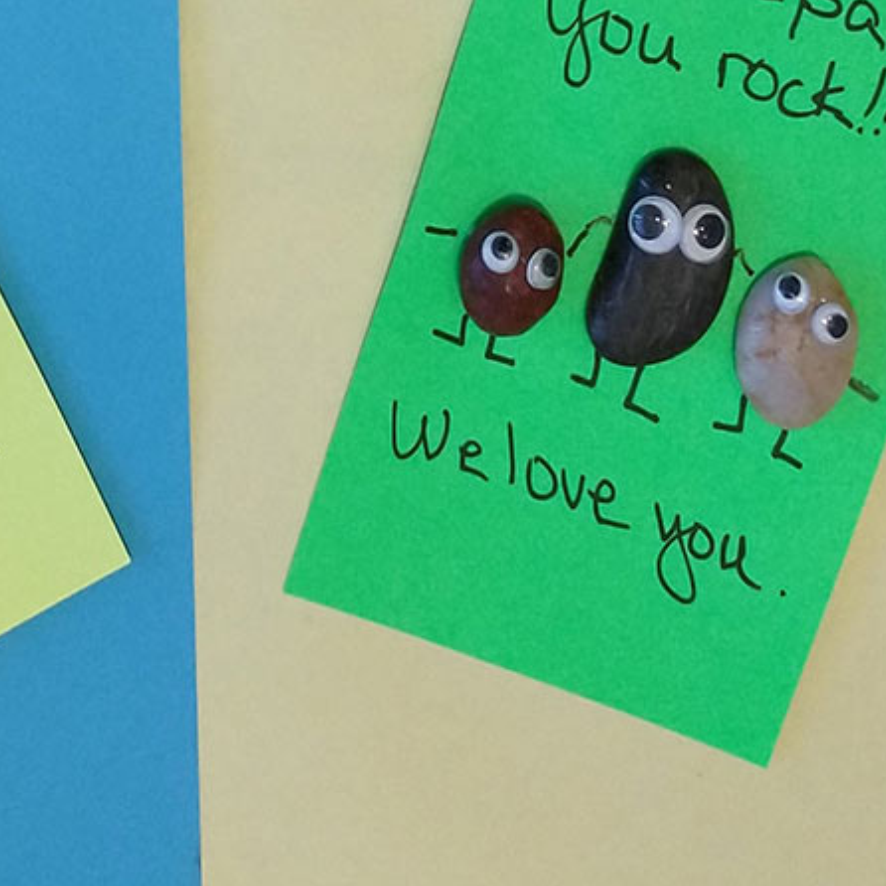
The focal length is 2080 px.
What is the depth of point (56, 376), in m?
0.379
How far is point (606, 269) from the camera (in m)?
0.373
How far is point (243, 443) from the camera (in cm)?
38.3
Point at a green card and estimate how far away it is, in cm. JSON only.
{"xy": [668, 447], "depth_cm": 38.6}
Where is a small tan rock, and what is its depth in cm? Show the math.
Location: (797, 340)
Edge pixels: (789, 428), (803, 255)
Span in the image = √((803 − 789)² + (428 − 255)²) = 174 px
Real span ≈ 3.1 cm
Depth = focal length × real span ÷ span in the image = 2080 × 3.1 ÷ 174 = 37.1 cm
